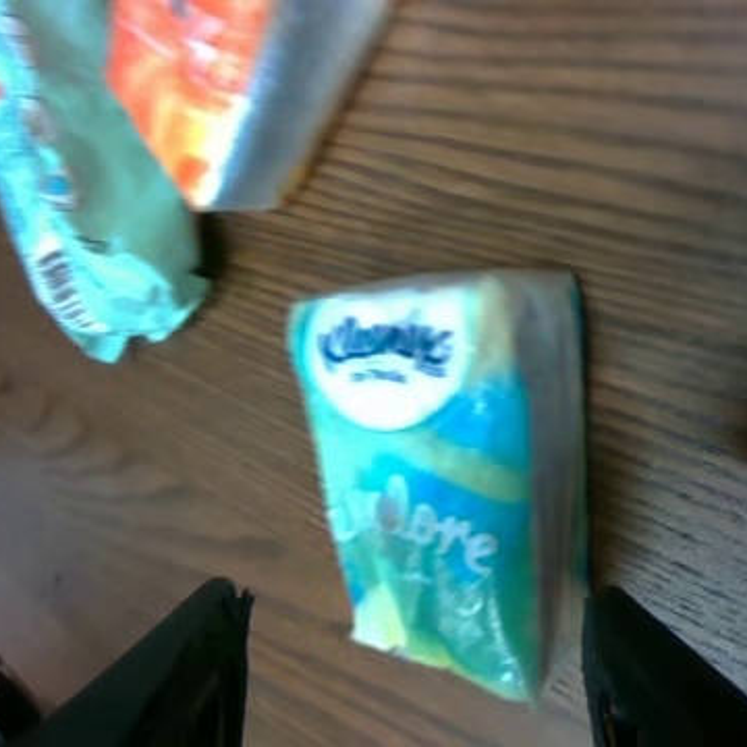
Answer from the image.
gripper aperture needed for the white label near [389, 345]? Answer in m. About 0.024 metres
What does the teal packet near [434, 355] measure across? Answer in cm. About 5.0 centimetres
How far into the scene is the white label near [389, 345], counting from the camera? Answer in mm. About 117 millimetres
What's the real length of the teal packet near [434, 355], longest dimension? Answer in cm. About 7.1 centimetres
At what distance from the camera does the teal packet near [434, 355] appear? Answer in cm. About 11.2 centimetres
